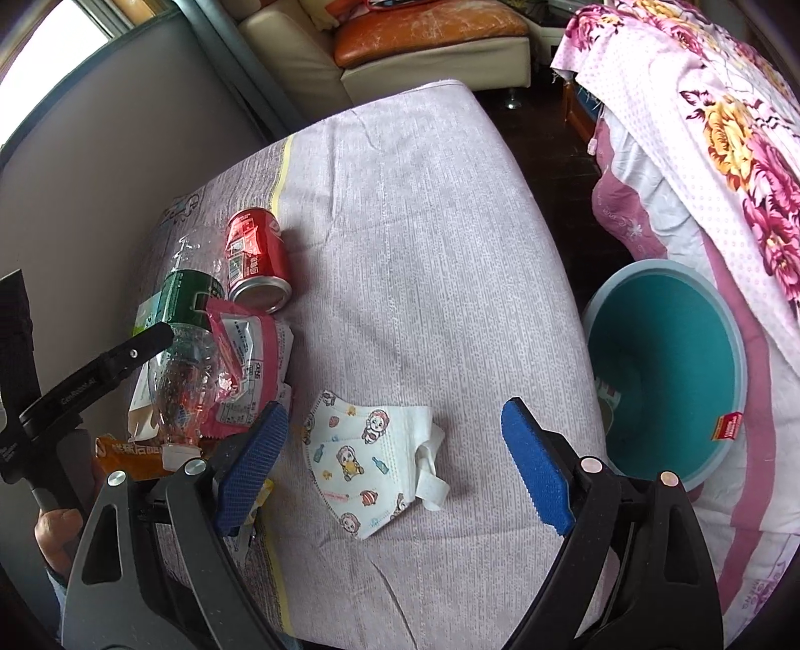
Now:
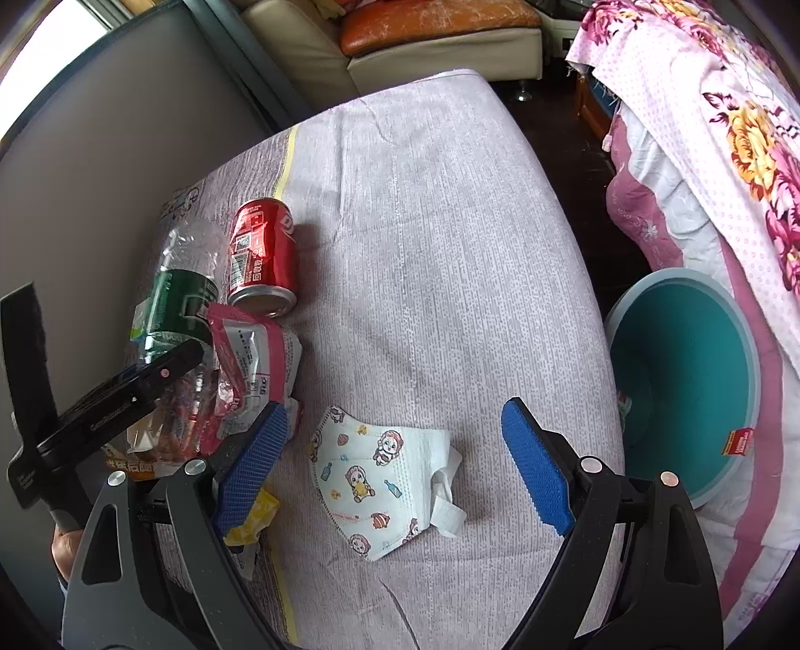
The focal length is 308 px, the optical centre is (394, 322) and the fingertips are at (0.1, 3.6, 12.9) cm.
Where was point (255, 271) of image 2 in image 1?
[252, 266]
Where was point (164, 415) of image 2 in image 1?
[165, 403]
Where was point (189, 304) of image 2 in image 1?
[199, 299]
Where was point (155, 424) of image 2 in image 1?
[156, 414]
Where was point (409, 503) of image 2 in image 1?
[396, 478]
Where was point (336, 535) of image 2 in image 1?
[328, 515]
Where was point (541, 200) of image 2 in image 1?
[516, 198]
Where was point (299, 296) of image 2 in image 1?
[294, 290]
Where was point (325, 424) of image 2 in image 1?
[317, 408]
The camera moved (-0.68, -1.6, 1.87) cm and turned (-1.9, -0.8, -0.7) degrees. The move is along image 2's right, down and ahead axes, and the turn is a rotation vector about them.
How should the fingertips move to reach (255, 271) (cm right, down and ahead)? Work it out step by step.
Match in image 1: (252, 266)
Lens distortion: small
Corrected for the turn = (252, 266) rotated by (1.9, 0.8, 0.7) degrees = (257, 254)
Parallax in y = 254 - 271 = -17 px
Pixels from centre = 254 - 322 = -68 px
Depth = (focal length · move down - pixels from centre · move ahead) / parallax = (308 · (-1.6) - (-68) · 1.87) / (-17) = (-492.8 - (-127.16)) / (-17) = -365.64 / (-17) = 21.5 cm
Right of the camera ≈ -10.6 cm
Down from the camera ≈ -3.9 cm
Offset = (right, down, depth) - fingertips = (-10.6, -3.9, 21.5) - (0.1, 3.6, 12.9) = (-10.7, -7.5, 8.6) cm
Between the fingers? no
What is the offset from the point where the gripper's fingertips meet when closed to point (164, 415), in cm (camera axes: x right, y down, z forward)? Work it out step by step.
Match in image 1: (165, 403)
Lens distortion: too large to triangulate
Estimated depth ≈ 20.1 cm
Right of the camera ≈ -19.8 cm
Down from the camera ≈ 7.9 cm
Offset = (right, down, depth) - fingertips = (-19.8, 7.9, 20.1) - (0.1, 3.6, 12.9) = (-19.9, 4.3, 7.2) cm
Between the fingers? no
